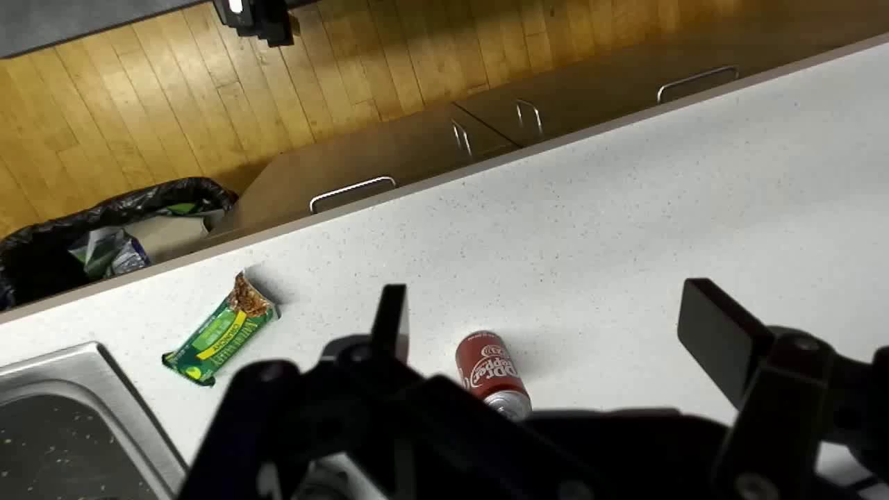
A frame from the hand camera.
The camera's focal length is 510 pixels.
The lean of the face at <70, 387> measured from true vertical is 83 degrees.
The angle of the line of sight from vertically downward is 23 degrees.
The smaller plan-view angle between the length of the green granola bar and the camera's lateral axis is 45 degrees.
